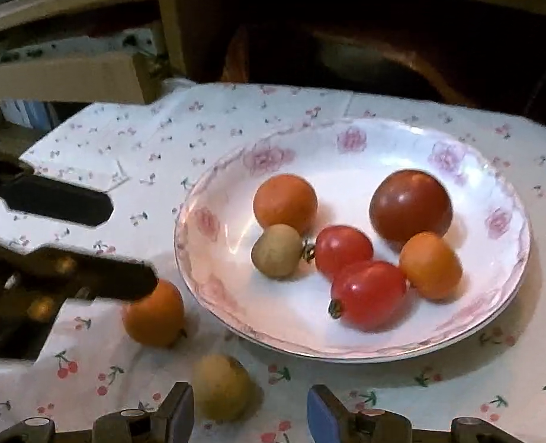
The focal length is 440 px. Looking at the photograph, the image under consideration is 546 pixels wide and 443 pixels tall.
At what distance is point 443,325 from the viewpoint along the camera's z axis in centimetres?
17.5

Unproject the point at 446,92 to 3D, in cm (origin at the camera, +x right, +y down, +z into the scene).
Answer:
(15.9, -12.3, 37.3)

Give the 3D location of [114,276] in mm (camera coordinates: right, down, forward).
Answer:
(-60, 20, 157)

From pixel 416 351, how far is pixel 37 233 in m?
0.271

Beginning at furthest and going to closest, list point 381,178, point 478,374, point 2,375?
1. point 381,178
2. point 2,375
3. point 478,374

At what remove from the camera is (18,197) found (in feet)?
0.531

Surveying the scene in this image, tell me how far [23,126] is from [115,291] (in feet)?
2.628

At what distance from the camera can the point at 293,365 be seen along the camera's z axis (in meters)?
0.194

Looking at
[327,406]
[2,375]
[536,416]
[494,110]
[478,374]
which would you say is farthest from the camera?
[494,110]

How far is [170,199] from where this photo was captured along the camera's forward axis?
30.1cm

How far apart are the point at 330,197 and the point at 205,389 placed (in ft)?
0.470

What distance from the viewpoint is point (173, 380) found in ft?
0.638

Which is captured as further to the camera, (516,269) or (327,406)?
(516,269)

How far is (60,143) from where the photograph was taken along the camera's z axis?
15.53 inches

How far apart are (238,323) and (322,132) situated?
0.158 meters

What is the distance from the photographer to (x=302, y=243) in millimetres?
219

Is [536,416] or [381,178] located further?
[381,178]

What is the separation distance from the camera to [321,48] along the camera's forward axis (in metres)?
0.464

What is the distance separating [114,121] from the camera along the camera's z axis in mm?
415

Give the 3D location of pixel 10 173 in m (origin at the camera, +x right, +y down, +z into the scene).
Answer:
(-0.109, -0.024, 0.161)

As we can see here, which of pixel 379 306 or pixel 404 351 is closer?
pixel 404 351

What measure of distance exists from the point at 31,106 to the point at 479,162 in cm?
75.6

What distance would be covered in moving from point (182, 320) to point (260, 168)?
114 mm
